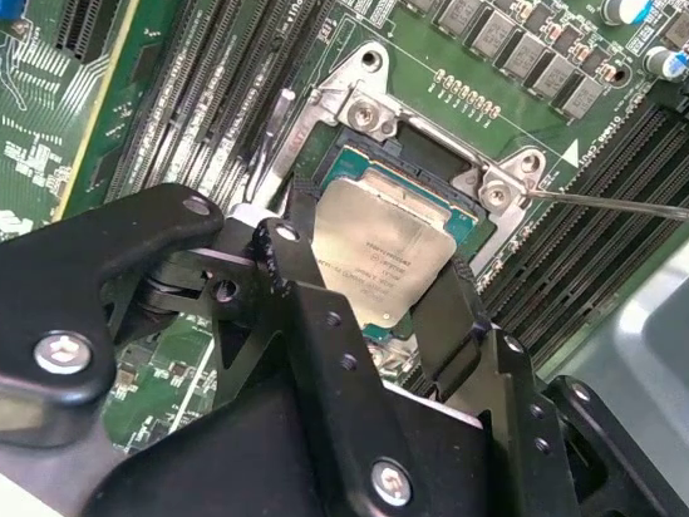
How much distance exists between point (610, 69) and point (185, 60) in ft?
0.383

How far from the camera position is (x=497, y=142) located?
148 mm

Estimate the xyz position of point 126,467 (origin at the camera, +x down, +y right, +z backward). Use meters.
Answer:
(0.025, -0.026, -0.059)

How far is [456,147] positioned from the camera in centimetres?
14.4

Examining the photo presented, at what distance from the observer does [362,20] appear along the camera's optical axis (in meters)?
0.131

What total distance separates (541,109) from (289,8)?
0.248 ft

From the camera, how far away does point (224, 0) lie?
127mm

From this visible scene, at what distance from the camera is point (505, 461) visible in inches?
3.21

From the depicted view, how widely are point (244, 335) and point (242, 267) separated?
0.016 m

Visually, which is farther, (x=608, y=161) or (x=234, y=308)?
(x=608, y=161)

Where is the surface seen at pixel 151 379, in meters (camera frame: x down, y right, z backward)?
(0.046, -0.074, -0.188)

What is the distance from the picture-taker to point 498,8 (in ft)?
0.428

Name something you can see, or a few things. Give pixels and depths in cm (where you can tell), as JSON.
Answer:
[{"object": "cpu", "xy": [387, 256], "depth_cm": 15.1}, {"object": "open socket", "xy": [442, 170], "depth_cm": 15.0}, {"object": "thin metal lever", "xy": [645, 206]}]

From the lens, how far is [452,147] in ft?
0.471

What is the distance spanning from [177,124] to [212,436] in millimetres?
102

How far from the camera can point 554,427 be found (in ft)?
0.312

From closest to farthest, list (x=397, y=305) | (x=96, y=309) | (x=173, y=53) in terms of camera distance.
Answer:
(x=96, y=309) < (x=173, y=53) < (x=397, y=305)

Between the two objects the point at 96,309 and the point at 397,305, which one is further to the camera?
the point at 397,305
